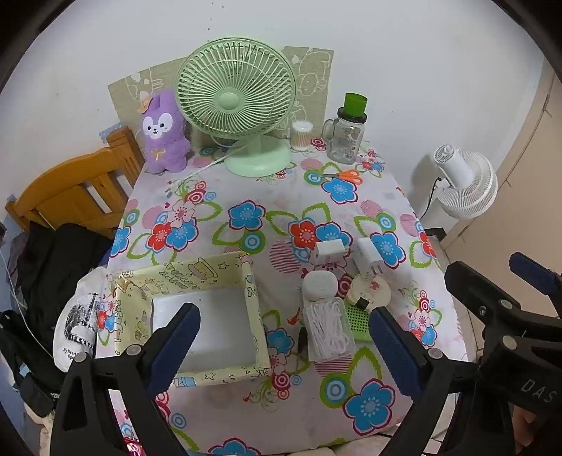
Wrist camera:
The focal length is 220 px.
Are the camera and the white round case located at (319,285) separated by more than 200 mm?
yes
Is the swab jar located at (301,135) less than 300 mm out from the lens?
no
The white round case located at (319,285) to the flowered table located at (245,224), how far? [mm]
192
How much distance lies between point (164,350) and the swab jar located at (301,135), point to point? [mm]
555
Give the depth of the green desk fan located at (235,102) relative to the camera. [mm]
290
